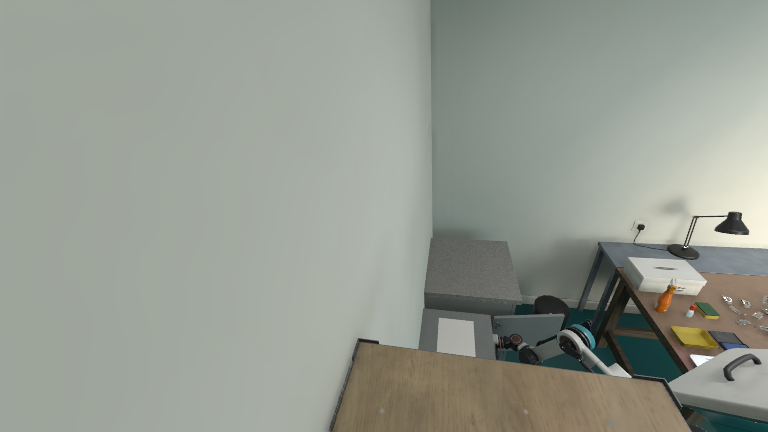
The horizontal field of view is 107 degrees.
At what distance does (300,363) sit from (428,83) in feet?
5.779

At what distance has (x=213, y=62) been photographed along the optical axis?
18.7 cm

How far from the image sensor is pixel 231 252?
20.7 centimetres

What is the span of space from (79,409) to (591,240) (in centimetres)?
279.7

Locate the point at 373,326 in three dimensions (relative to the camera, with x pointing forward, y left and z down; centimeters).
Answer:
(61.1, 2.3, 23.7)

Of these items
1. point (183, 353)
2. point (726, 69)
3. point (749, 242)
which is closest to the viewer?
point (183, 353)

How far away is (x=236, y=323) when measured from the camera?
0.703 ft

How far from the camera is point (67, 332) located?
0.119m

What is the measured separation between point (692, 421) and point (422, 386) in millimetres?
1941

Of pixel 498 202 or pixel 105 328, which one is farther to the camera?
pixel 498 202

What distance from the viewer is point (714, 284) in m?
1.804

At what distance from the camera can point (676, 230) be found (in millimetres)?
2094

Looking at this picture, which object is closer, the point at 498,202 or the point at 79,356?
the point at 79,356

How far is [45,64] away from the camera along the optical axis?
111 mm

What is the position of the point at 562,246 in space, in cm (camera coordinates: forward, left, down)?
(235.4, -147.3, 25.2)

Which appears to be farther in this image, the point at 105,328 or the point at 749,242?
the point at 749,242

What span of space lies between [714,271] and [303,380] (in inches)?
109.31

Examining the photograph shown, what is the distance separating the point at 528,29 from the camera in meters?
1.676

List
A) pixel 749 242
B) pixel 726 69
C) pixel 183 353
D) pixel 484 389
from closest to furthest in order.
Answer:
pixel 183 353 → pixel 484 389 → pixel 726 69 → pixel 749 242

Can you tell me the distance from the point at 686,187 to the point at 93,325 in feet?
9.321

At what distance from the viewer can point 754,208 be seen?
1.912m

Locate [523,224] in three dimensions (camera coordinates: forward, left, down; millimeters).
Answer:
(2326, -1137, 69)

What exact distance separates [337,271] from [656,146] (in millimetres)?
2388
